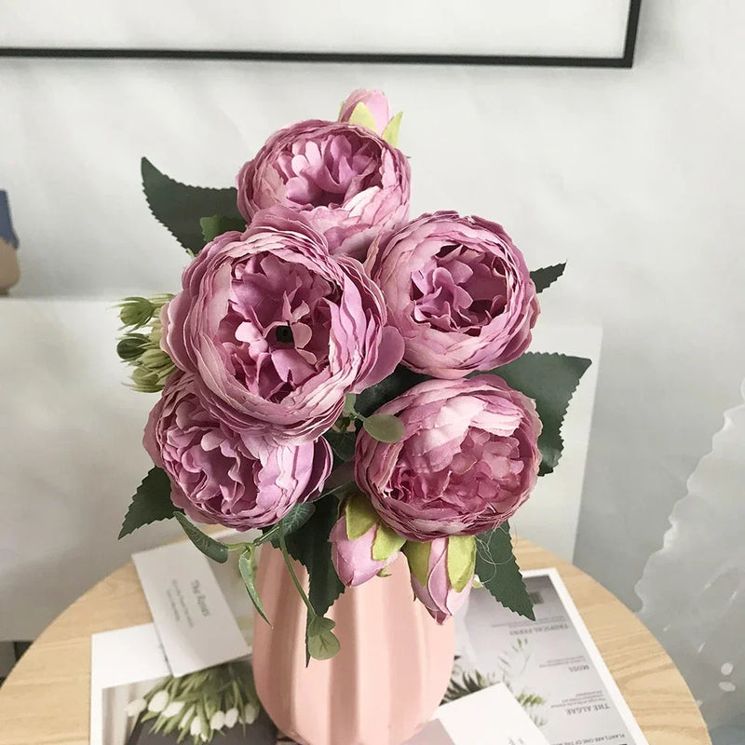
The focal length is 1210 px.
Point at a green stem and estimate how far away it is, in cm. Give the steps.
Pixel: (294, 575)
Edge pixels: (279, 529), (312, 616)
Size in pixels = √((312 − 279)² + (616 − 529)²) = 93 px
Real size ≈ 4.7 cm
Depth = focal length × real size / size in pixels = 1210 × 4.7 / 93 = 61.2 cm
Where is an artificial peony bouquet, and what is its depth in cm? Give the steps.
Pixel: (345, 374)
Edge pixels: (257, 155), (443, 621)
Size in pixels = √((443 − 257)² + (621 − 155)²) = 502 px
Real size ≈ 23.1 cm
Depth = focal length × real size / size in pixels = 1210 × 23.1 / 502 = 55.7 cm
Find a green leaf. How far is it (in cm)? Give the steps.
Pixel: (547, 394)
Edge pixels: (541, 352), (552, 470)
Size in pixels = √((552 − 541)² + (470 − 352)²) = 119 px
Real size ≈ 6.3 cm
Depth = focal length × real size / size in pixels = 1210 × 6.3 / 119 = 64.1 cm
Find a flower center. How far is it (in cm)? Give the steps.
Pixel: (276, 326)
Edge pixels: (272, 400), (279, 259)
Size in pixels = √((279 − 272)² + (400 − 259)²) = 141 px
Real size ≈ 6.2 cm
Depth = focal length × real size / size in pixels = 1210 × 6.2 / 141 = 53.2 cm
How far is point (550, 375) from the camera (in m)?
0.65
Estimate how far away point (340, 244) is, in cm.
57.2
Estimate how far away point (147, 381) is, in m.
0.61
